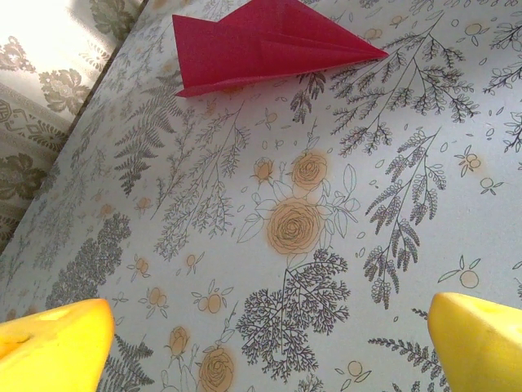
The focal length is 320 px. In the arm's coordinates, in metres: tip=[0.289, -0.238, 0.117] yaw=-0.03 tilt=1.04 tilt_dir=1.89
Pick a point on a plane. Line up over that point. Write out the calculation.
Plane: at (261, 45)
Where the gripper would land: (364, 336)
Gap right in the image ≈ -0.040 m
Gap up in the image ≈ 0.223 m
Image right, in the arm's axes = (cos(yaw), sin(yaw)) = (cos(-0.03), sin(-0.03)) = (1.000, -0.030)
Image up, in the arm's axes = (-sin(yaw), cos(yaw)) = (0.030, 1.000)
Move = gap right × image right + gap up × image up = -0.040 × (1.000, -0.030) + 0.223 × (0.030, 1.000) = (-0.033, 0.224) m
Target = tip + move = (0.289, -0.238) + (-0.033, 0.224) = (0.256, -0.014) m
Distance to move = √((-0.033)² + 0.224²) = 0.226 m
Lined up before moving (within 0.02 m)? 0.226 ≥ 0.02, so no
